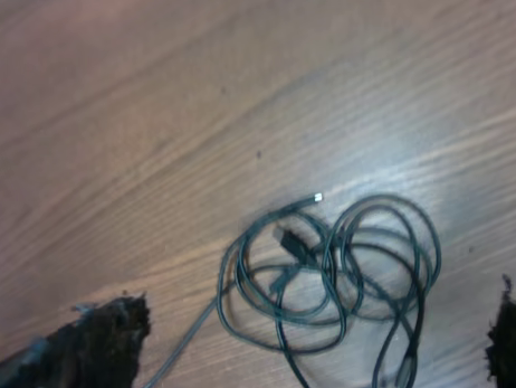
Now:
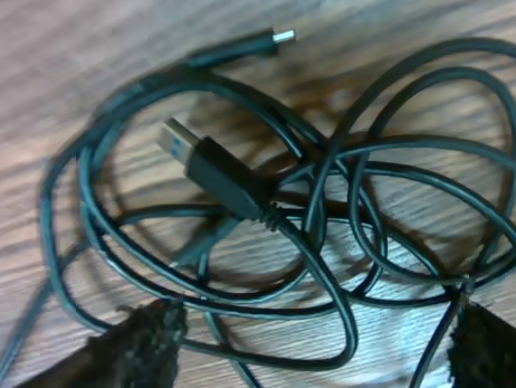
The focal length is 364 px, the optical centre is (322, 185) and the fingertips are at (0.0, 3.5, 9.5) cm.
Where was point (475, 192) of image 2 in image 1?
[399, 257]
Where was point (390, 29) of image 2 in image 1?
[356, 195]
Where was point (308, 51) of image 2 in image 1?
[327, 204]
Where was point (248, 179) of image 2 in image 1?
[301, 245]
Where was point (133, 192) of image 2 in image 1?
[254, 263]
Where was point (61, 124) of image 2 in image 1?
[234, 234]
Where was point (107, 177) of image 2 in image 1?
[247, 255]
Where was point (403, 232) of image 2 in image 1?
[371, 282]
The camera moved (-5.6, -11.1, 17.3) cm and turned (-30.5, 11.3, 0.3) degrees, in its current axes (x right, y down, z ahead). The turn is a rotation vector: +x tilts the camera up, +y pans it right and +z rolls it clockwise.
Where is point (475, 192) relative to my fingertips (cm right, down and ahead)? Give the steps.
Match in image 1: (399, 257)
Lens distortion: small
Corrected for the turn = (399, 257) rotated by (30.5, -11.3, -0.3) degrees = (326, 57)
Disparity in x = 326 - 475 = -149 px
Pixels from centre = 326 - 322 = 4 px
Depth = (focal length * move right - pixels from centre * move ahead) / disparity = (364 * (-5.6) - 4 * 17.3) / (-149) = (-2038.4 - 69.2) / (-149) = -2107.6 / (-149) = 14.1 cm
Right of the camera = (x - centre x) * depth / focal length = (475 - 322) * 14.1 / 364 = 5.9 cm
Down from the camera = (y - centre y) * depth / focal length = (192 - 185) * 14.1 / 364 = 0.3 cm
Offset = (right, down, depth) - fingertips = (5.9, 0.3, 14.1) - (0.0, 3.5, 9.5) = (5.9, -3.2, 4.6) cm
If I closed now, would that point be between the fingertips? no
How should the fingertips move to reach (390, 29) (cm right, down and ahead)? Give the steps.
Match in image 1: (356, 195)
Lens distortion: small
Corrected for the turn = (356, 195) rotated by (30.5, -11.3, -0.3) degrees = (281, -17)
Disparity in x = 281 - 390 = -109 px
Pixels from centre = 281 - 322 = -41 px
Depth = (focal length * move right - pixels from centre * move ahead) / disparity = (364 * (-5.6) - (-41) * 17.3) / (-109) = (-2038.4 - (-709.3)) / (-109) = -1329.1 / (-109) = 12.2 cm
Right of the camera = (x - centre x) * depth / focal length = (390 - 322) * 12.2 / 364 = 2.3 cm
Down from the camera = (y - centre y) * depth / focal length = (29 - 185) * 12.2 / 364 = -5.2 cm
Offset = (right, down, depth) - fingertips = (2.3, -5.2, 12.2) - (0.0, 3.5, 9.5) = (2.3, -8.7, 2.7) cm
If I closed now, would that point be between the fingertips? no
